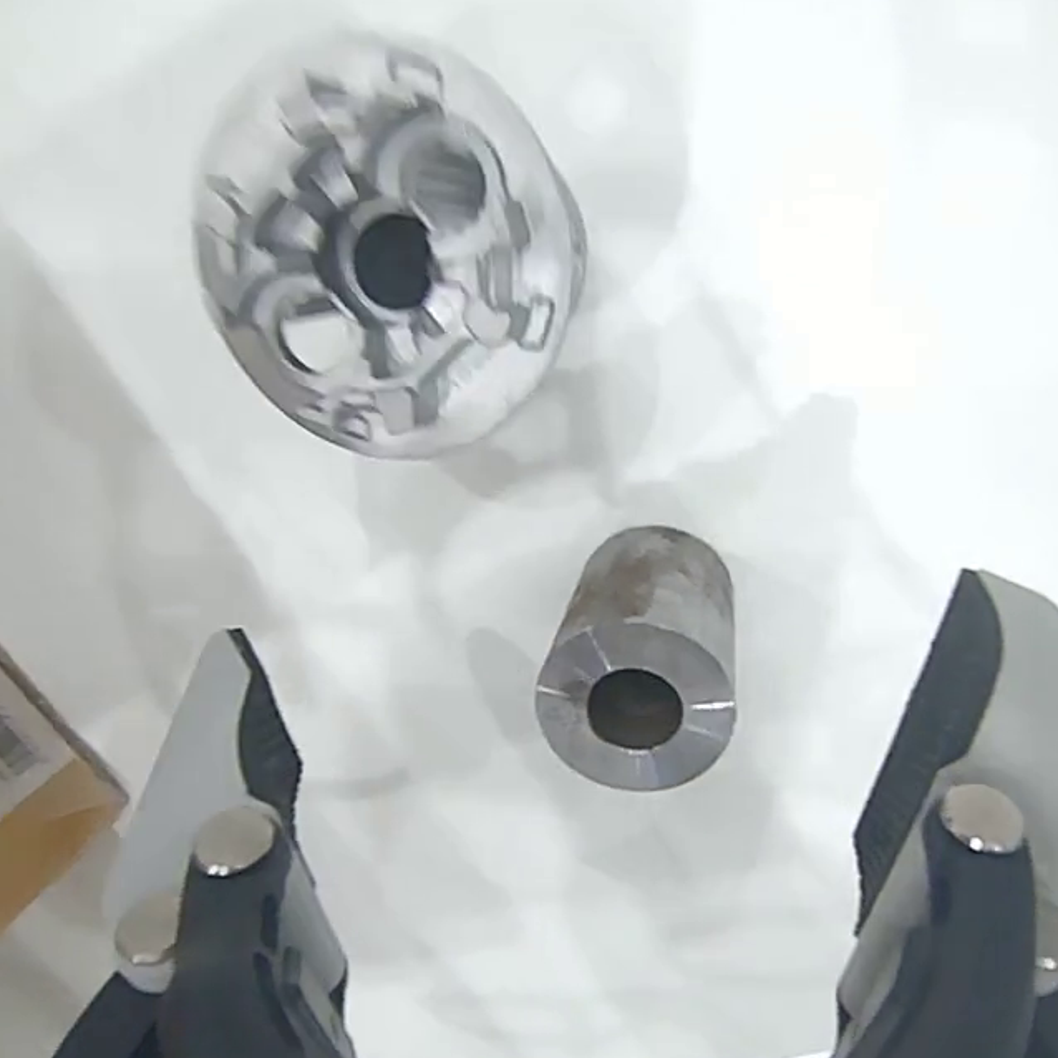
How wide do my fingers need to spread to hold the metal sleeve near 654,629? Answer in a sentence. The true width of the metal sleeve near 654,629 is 3.5 centimeters.
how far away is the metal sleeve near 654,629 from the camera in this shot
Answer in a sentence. From the viewpoint of this photo, the metal sleeve near 654,629 is 14.4 centimeters away.
